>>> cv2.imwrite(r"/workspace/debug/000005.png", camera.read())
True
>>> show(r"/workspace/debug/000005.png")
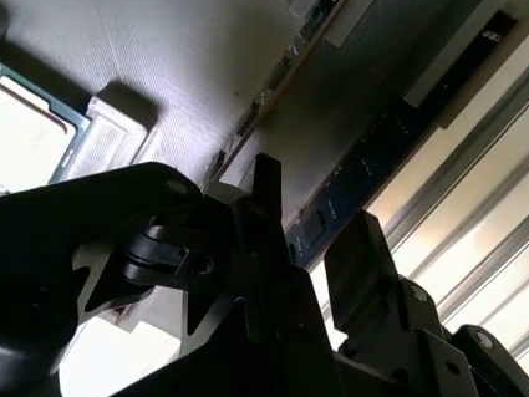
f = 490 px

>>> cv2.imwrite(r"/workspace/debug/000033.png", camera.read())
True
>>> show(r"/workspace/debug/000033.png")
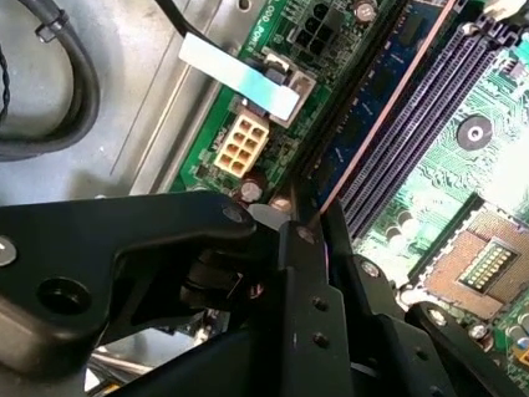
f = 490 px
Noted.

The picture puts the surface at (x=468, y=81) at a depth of 15.0 centimeters.
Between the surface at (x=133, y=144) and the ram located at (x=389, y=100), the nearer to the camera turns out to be the ram located at (x=389, y=100).
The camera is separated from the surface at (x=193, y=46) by 13.9 centimeters.
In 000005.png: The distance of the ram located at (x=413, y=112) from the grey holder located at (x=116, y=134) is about 8.4 centimeters.
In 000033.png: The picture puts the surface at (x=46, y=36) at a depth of 15.1 centimeters.
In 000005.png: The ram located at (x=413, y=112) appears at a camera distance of 13.2 centimeters.
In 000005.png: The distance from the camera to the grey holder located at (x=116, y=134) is 14.4 centimeters.
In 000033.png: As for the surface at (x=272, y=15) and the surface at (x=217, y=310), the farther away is the surface at (x=272, y=15).
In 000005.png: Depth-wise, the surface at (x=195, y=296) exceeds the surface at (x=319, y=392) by 4.9 centimeters.
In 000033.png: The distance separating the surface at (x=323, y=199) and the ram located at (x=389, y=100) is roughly 3.3 centimeters.
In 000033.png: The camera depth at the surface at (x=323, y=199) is 14.5 centimeters.
